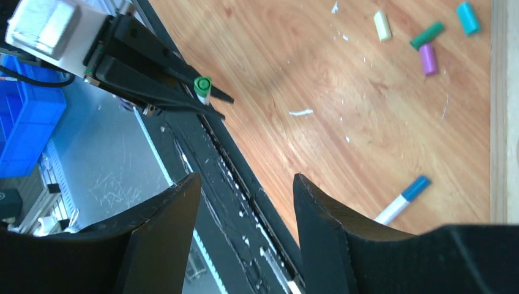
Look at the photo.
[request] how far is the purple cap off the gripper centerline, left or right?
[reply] 0.183m right
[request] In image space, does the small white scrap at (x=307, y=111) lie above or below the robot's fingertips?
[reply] Above
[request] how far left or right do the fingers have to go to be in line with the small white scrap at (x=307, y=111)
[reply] 0.072m right
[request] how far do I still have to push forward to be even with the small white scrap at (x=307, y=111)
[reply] 0.178m
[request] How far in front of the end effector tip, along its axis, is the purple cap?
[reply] 0.156m
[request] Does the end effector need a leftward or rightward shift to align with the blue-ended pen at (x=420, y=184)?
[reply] Right
